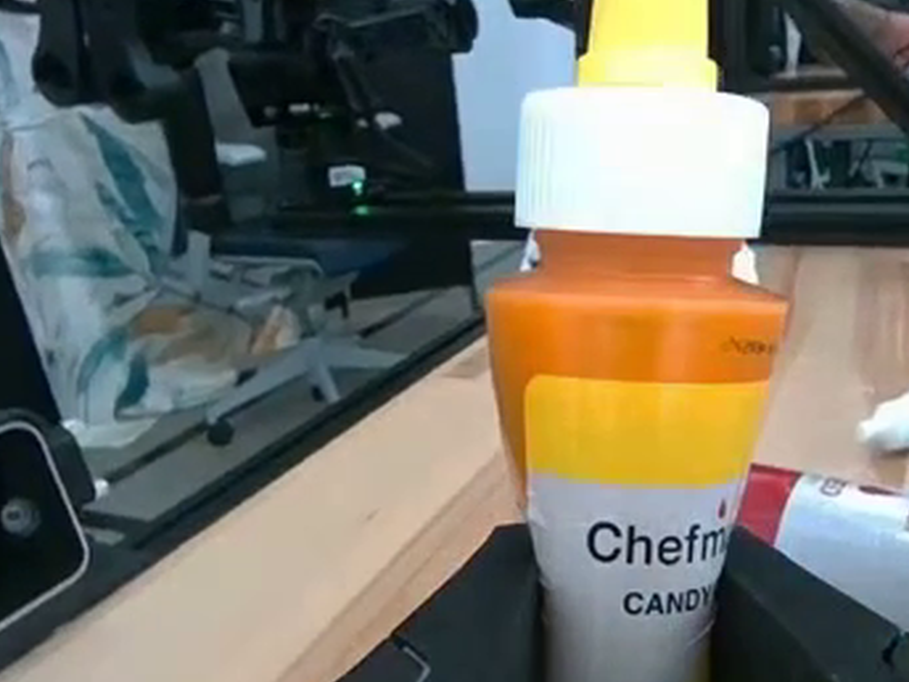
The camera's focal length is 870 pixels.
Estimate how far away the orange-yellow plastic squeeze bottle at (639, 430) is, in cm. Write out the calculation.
Actual size ≈ 2.8 cm
Opposite edges: (500, 430), (759, 430)
Size in the image = 759 - 500 = 259 px
Depth = focal length * actual size / size in the image = 870 * 2.8 / 259 = 9.4 cm
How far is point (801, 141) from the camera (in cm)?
142.7
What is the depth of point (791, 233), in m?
0.51
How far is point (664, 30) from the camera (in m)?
0.09
